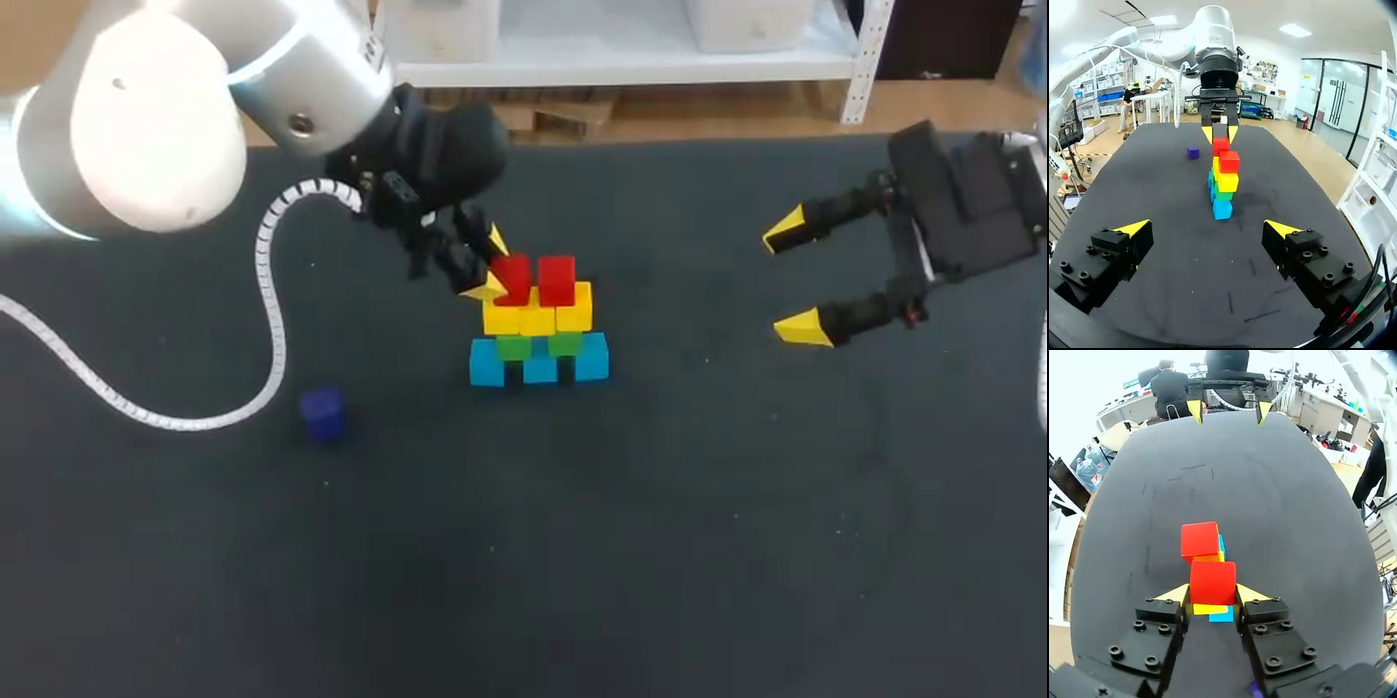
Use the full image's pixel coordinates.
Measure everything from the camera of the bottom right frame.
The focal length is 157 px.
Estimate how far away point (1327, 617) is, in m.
0.167
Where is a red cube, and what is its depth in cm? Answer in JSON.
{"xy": [1212, 581], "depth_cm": 9.5}
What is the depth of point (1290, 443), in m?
0.379
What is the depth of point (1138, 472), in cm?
37.4
